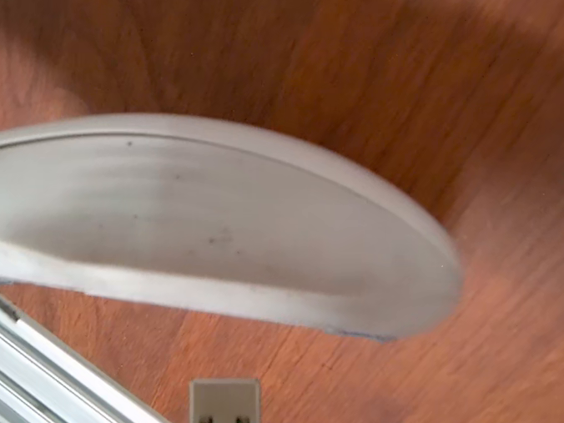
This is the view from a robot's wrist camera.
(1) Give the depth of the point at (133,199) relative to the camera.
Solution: 85 millimetres
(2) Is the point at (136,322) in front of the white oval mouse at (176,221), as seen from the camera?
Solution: No
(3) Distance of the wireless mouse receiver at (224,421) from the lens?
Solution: 100 millimetres
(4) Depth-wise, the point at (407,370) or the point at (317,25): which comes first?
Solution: The point at (317,25)
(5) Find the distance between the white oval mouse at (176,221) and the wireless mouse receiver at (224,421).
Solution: 36 millimetres
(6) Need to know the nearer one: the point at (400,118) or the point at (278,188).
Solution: The point at (278,188)
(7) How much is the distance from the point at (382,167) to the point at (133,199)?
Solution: 63 millimetres
